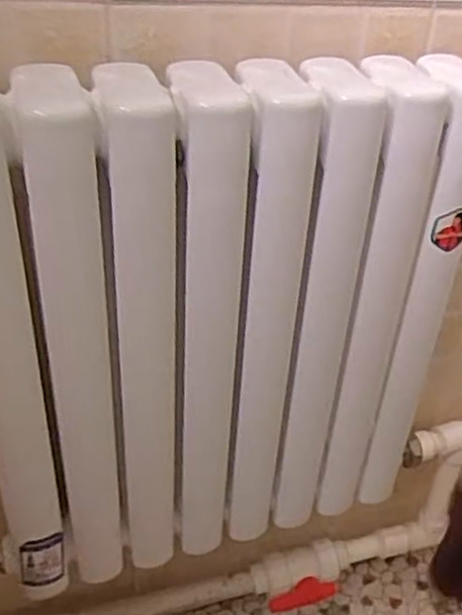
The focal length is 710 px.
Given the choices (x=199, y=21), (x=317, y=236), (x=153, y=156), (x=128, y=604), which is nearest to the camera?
(x=153, y=156)

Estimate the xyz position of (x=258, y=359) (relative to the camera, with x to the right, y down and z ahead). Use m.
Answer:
(0.031, 0.056, 0.784)

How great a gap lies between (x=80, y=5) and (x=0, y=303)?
253mm

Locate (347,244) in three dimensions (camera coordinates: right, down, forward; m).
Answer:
(0.115, -0.062, 0.693)

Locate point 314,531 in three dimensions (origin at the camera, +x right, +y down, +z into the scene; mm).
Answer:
(129, 339, 1077)

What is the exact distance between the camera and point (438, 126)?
60.9 centimetres

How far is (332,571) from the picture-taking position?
1.009 metres

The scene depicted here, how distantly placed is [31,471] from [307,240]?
355 mm

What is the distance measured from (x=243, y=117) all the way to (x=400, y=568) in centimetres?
89.6

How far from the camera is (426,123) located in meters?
0.601

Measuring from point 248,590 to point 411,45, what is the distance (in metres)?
0.745

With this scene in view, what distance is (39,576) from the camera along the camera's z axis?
792 mm

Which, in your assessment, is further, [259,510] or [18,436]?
[259,510]

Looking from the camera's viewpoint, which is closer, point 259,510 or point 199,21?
point 199,21

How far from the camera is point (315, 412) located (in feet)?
2.775

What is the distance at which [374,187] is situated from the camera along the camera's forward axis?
65.0 cm

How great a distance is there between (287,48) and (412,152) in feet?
0.488

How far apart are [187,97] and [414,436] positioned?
0.604 m

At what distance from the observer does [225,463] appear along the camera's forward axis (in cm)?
84.5

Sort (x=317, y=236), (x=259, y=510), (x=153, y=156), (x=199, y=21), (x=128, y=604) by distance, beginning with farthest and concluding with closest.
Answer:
(x=128, y=604)
(x=259, y=510)
(x=317, y=236)
(x=199, y=21)
(x=153, y=156)

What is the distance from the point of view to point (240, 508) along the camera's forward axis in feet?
2.874

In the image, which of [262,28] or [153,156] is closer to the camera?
[153,156]

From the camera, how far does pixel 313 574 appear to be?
1.003 meters
